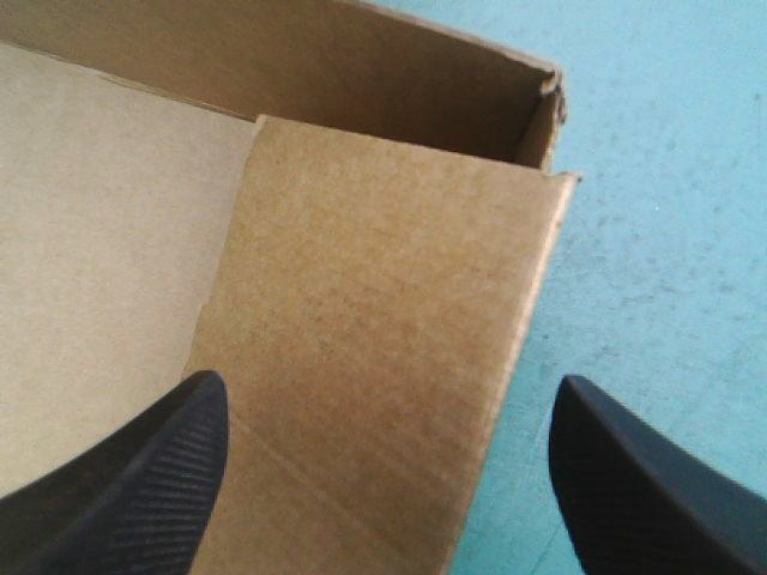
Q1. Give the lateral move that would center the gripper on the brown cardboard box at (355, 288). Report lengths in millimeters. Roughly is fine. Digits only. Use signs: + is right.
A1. -7

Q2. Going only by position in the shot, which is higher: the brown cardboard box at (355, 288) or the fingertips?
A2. the brown cardboard box at (355, 288)

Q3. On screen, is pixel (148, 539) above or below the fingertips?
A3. below

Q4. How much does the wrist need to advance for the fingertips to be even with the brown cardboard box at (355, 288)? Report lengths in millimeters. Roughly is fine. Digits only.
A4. 19

